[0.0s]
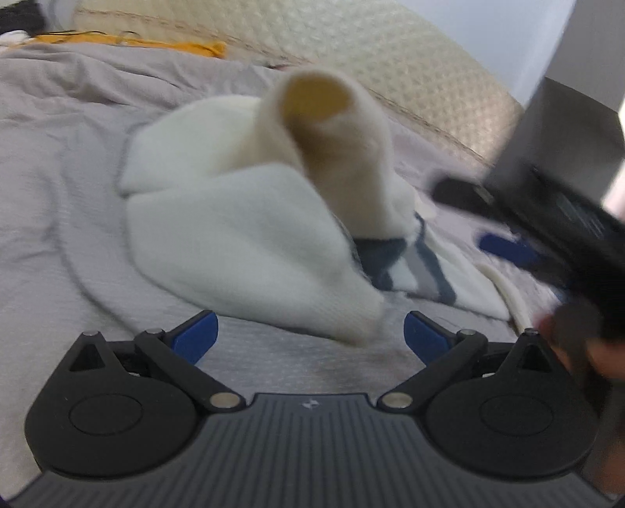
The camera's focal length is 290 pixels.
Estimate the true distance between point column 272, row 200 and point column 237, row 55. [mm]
755 mm
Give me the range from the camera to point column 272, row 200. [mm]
About 185 mm.
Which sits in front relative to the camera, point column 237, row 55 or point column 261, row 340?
Point column 261, row 340 sits closer.
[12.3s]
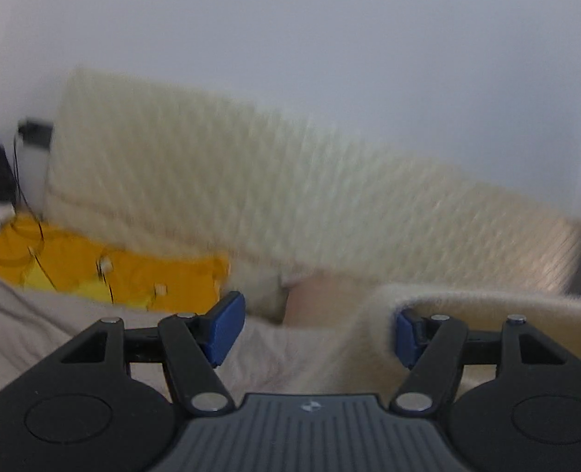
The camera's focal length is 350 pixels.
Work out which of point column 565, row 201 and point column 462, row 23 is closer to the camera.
The nearer one is point column 462, row 23.
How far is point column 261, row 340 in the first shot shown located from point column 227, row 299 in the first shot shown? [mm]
Just about 33 mm.
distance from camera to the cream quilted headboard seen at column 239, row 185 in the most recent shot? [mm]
Somewhere near 856 mm.
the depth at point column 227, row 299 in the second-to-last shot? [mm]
About 176 mm.
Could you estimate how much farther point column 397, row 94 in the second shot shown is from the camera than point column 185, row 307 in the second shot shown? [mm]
Close to 144 mm.
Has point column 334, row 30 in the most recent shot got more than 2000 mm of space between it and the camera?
nope
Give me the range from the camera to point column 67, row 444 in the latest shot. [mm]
About 43 mm from the camera.
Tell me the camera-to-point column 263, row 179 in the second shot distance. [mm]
Its depth is about 858 mm.
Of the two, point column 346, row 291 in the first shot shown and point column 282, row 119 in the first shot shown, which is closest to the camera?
Point column 282, row 119 in the first shot shown, I think.
